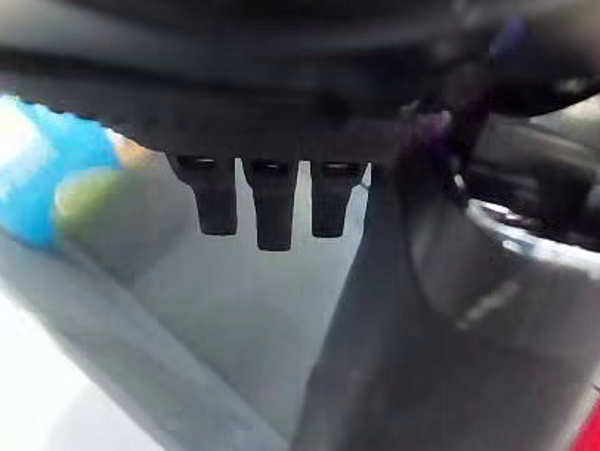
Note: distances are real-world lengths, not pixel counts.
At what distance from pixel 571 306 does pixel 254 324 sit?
0.997 feet

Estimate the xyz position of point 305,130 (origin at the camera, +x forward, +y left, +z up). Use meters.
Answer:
(0.062, -0.001, 0.013)

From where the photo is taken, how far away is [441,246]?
0.184ft

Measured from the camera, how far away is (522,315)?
5.3 centimetres

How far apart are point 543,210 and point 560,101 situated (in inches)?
0.55

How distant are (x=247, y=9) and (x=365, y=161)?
3.1cm

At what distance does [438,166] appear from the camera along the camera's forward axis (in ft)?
0.195

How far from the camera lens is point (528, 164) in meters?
0.057

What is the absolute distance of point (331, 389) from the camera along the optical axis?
0.238ft

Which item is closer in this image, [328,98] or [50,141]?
[328,98]

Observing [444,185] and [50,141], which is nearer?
[444,185]

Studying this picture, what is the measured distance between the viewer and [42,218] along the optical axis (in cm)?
21.8

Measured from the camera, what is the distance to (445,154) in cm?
5.9

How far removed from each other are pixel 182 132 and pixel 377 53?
3.3 cm

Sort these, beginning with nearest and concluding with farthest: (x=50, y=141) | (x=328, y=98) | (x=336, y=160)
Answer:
1. (x=328, y=98)
2. (x=336, y=160)
3. (x=50, y=141)

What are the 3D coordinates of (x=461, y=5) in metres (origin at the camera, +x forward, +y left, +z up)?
(0.044, -0.016, 0.022)

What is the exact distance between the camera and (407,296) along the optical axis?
2.37 inches
